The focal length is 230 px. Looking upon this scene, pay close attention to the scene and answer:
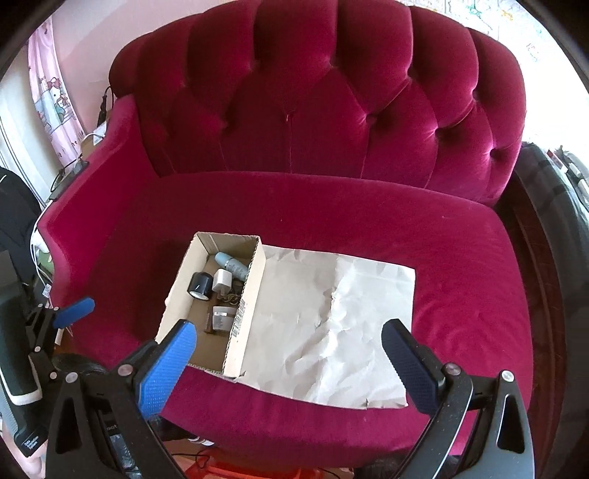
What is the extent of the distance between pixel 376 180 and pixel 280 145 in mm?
255

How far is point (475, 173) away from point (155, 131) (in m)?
0.904

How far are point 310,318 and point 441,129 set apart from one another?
0.515 metres

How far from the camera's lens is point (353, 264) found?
380 millimetres

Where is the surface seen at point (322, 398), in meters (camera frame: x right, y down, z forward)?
(0.042, 0.202, 0.268)

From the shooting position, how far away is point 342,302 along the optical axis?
0.354 m

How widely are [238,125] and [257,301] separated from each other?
1.371 ft

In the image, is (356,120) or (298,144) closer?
(356,120)

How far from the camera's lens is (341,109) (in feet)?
1.368

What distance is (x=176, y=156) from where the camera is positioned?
1.847 feet

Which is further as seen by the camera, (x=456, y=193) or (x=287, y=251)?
(x=456, y=193)

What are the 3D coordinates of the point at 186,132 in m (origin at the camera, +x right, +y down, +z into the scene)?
(-0.292, -0.333, 0.506)

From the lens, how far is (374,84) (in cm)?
36.2

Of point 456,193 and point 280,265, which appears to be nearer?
point 280,265

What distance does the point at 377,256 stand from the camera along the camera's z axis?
0.394m

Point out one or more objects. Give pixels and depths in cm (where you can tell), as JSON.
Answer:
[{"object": "open cardboard box", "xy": [245, 313], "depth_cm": 31.1}, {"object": "armrest", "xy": [92, 192]}, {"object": "crumpled paper sheet", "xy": [331, 313], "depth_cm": 34.6}]

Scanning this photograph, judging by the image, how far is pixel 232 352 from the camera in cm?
26.8

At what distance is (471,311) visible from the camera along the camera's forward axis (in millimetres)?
318
